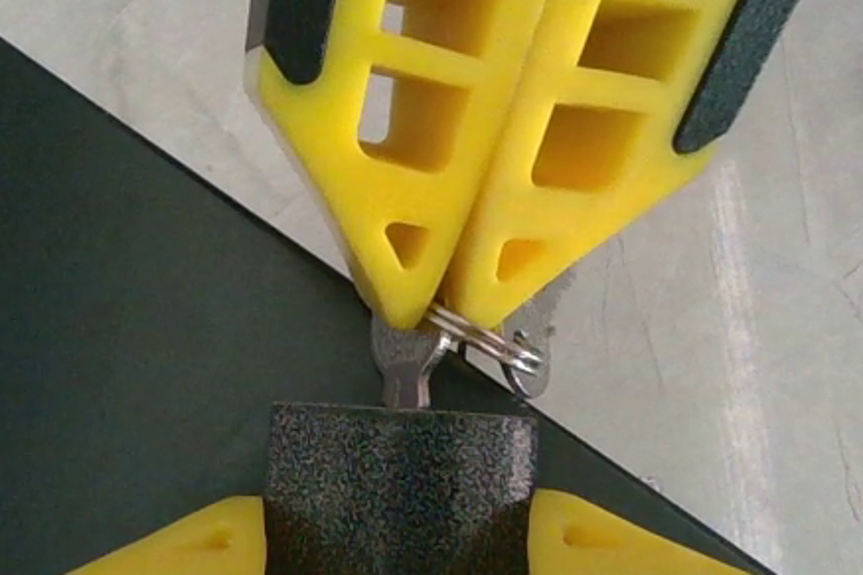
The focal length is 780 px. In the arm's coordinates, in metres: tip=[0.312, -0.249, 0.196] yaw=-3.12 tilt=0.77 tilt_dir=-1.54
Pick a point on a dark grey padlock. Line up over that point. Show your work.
Dark grey padlock: at (399, 536)
Going straight down, the gripper lands at: (398, 547)
Offset right in the image ~ 0.000 m
Offset up in the image ~ 0.002 m
Image right, in the arm's axes = (cos(yaw), sin(yaw)) = (cos(-3.12), sin(-3.12)) = (-1.000, -0.022)
Image up, in the arm's axes = (-sin(yaw), cos(yaw)) = (0.022, -1.000)
Move = offset right * image right + offset up * image up = 0.000 * (-1.000, -0.022) + 0.002 * (0.022, -1.000) = (0.000, -0.002) m
Target = tip + move = (0.312, -0.249) + (0.000, -0.002) = (0.312, -0.251) m
Length of the move = sqrt(0.000**2 + (-0.002)**2) = 0.002 m
Lined up to begin with (within 0.02 m)? 0.002 < 0.02, so yes
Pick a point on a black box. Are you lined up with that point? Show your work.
Black box: at (8, 332)
Going straight down, the gripper lands at: (398, 547)
Offset right in the image ~ -0.052 m
Offset up in the image ~ 0.027 m
Image right, in the arm's axes = (cos(yaw), sin(yaw)) = (cos(-3.12), sin(-3.12)) = (-1.000, -0.022)
Image up, in the arm's axes = (-sin(yaw), cos(yaw)) = (0.022, -1.000)
Move = offset right * image right + offset up * image up = -0.052 * (-1.000, -0.022) + 0.027 * (0.022, -1.000) = (0.053, -0.026) m
Target = tip + move = (0.312, -0.249) + (0.053, -0.026) = (0.365, -0.275) m
Length of the move = sqrt(0.053**2 + (-0.026)**2) = 0.059 m
Lined up (within 0.02 m)? 0.059 >= 0.02, so no
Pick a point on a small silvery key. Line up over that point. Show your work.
Small silvery key: at (403, 358)
Going straight down, the gripper lands at: (398, 547)
Offset right in the image ~ 0.000 m
Offset up in the image ~ 0.022 m
Image right, in the arm's axes = (cos(yaw), sin(yaw)) = (cos(-3.12), sin(-3.12)) = (-1.000, -0.022)
Image up, in the arm's axes = (-sin(yaw), cos(yaw)) = (0.022, -1.000)
Move = offset right * image right + offset up * image up = 0.000 * (-1.000, -0.022) + 0.022 * (0.022, -1.000) = (0.000, -0.022) m
Target = tip + move = (0.312, -0.249) + (0.000, -0.022) = (0.312, -0.271) m
Length of the move = sqrt(0.000**2 + (-0.022)**2) = 0.022 m
Lined up to begin with (within 0.02 m)? 0.022 >= 0.02, so no
